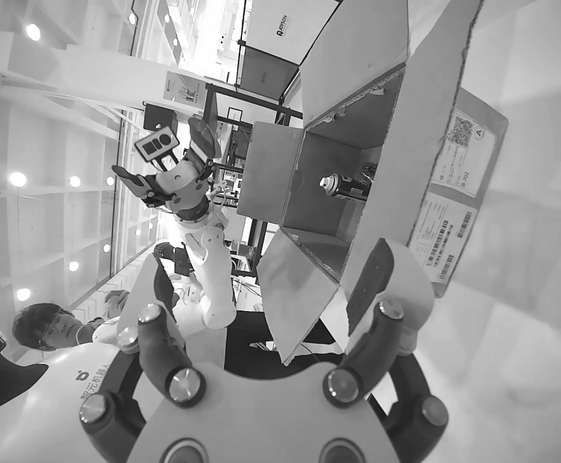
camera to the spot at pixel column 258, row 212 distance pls 54.0 cm
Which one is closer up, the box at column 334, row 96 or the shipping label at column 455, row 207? The shipping label
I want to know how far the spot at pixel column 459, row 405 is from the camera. 22.5 cm
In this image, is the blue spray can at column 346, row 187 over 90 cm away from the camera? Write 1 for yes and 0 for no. 0
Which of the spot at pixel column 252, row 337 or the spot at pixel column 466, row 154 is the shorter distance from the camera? The spot at pixel column 466, row 154
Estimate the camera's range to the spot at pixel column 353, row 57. 26.4 cm
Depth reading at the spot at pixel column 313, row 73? 37.6 cm
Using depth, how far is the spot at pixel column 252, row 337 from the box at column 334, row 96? 107.1 cm
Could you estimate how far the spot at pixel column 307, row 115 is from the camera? 43.3 cm
